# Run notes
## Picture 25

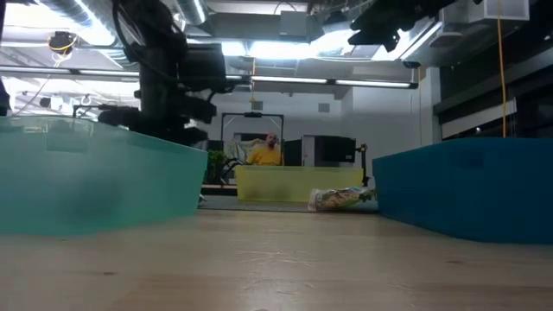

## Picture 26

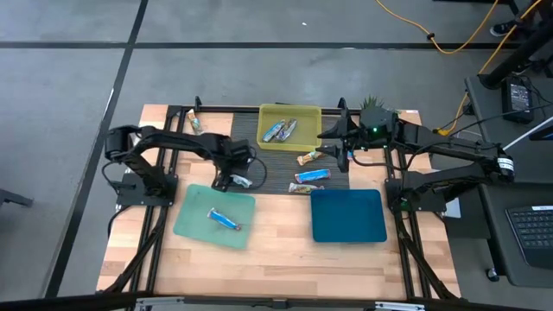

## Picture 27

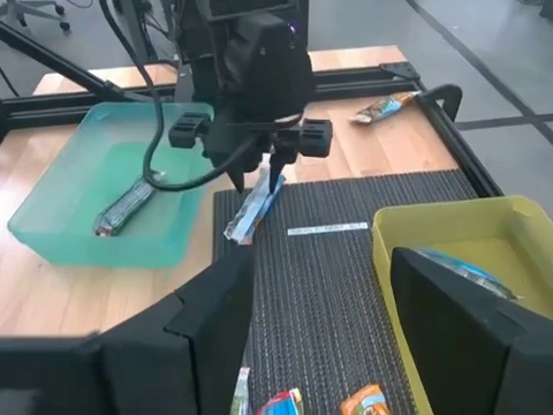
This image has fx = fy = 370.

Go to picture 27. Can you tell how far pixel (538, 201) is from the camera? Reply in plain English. Pixel (538, 201) lies at roughly 1.589 meters from the camera.
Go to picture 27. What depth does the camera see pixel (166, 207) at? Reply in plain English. From the lens, pixel (166, 207) is about 0.508 meters away.
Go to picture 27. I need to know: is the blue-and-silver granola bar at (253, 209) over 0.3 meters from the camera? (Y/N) Y
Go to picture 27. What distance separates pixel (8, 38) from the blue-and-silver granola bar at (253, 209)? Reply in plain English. The actual distance between pixel (8, 38) and the blue-and-silver granola bar at (253, 209) is close to 0.440 meters.
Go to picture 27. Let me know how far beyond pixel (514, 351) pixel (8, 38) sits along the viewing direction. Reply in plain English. Compared with pixel (514, 351), pixel (8, 38) is farther from the lens by 0.488 meters.
